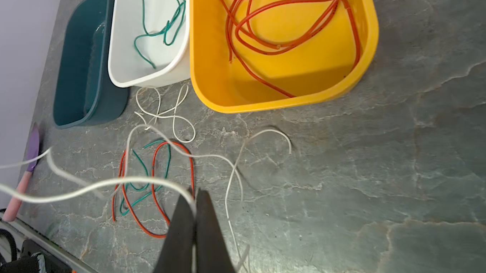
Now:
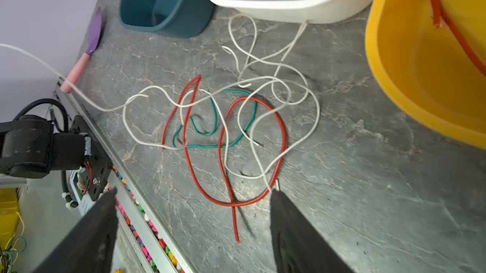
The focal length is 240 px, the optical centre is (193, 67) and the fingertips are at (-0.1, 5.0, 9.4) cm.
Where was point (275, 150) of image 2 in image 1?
[188, 173]
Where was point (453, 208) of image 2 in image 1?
[271, 155]
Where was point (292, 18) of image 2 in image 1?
[173, 79]
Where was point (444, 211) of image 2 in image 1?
[269, 159]
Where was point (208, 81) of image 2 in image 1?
[136, 146]
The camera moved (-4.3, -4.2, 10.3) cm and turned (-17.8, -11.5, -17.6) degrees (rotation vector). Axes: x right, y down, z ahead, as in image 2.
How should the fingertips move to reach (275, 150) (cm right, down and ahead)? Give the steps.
In image 1: (188, 173)
Lens distortion: small
Corrected for the turn = (188, 173) rotated by (17.8, 11.5, 17.6) degrees = (216, 95)
Shift in x = 216 - 275 = -59 px
Pixels from centre = 216 - 193 = 23 px
Depth = (focal length * move right - pixels from centre * move ahead) / shift = (240 * (-4.3) - 23 * 10.3) / (-59) = (-1032 - 236.9) / (-59) = -1268.9 / (-59) = 21.5 cm
Right of the camera ~ 7.4 cm
Down from the camera ~ 6.9 cm
Offset = (right, down, depth) - fingertips = (7.4, 6.9, 21.5) - (-0.1, 5.0, 9.4) = (7.5, 1.9, 12.1) cm
If I closed now, would that point be between the fingertips? no
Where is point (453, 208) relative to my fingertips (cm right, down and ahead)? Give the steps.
In image 1: (271, 155)
Lens distortion: small
Corrected for the turn = (271, 155) rotated by (17.8, 11.5, 17.6) degrees = (299, 107)
Shift in x = 299 - 453 = -154 px
Pixels from centre = 299 - 193 = 106 px
Depth = (focal length * move right - pixels from centre * move ahead) / shift = (240 * (-4.3) - 106 * 10.3) / (-154) = (-1032 - 1091.8) / (-154) = -2123.8 / (-154) = 13.8 cm
Right of the camera ~ 14.9 cm
Down from the camera ~ 7.6 cm
Offset = (right, down, depth) - fingertips = (14.9, 7.6, 13.8) - (-0.1, 5.0, 9.4) = (15.0, 2.6, 4.4) cm
If I closed now, would that point be between the fingertips? no
